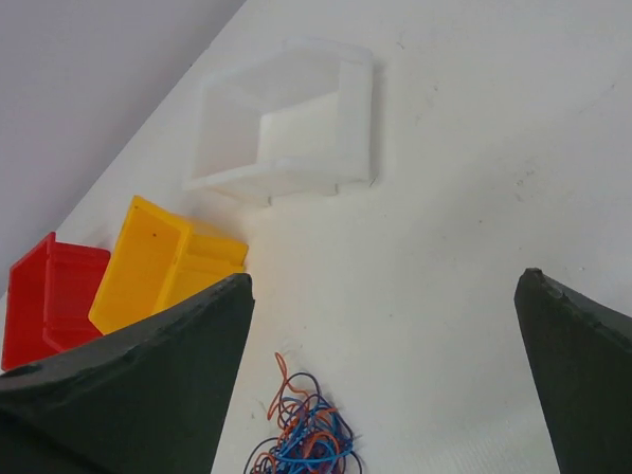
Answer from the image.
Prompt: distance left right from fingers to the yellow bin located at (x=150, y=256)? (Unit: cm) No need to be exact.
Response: left 26cm

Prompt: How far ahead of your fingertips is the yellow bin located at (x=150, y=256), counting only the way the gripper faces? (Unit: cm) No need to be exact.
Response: 21cm

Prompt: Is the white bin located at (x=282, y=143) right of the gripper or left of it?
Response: left

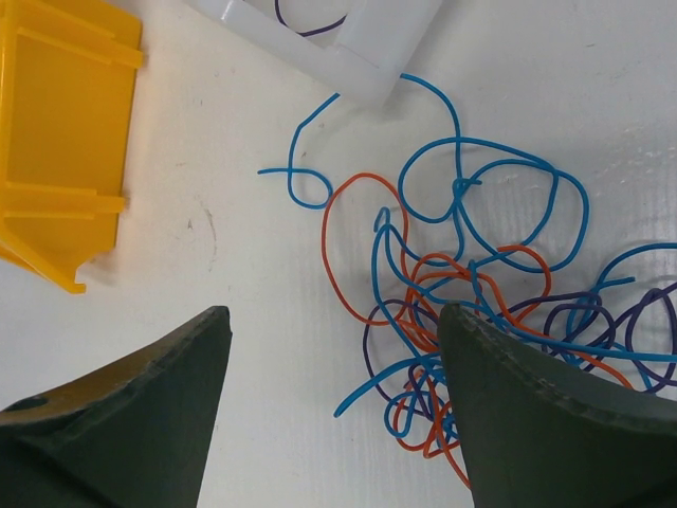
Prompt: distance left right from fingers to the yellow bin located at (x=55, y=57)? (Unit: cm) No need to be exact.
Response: left 15cm

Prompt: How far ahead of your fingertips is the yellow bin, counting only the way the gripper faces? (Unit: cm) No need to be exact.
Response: 15cm

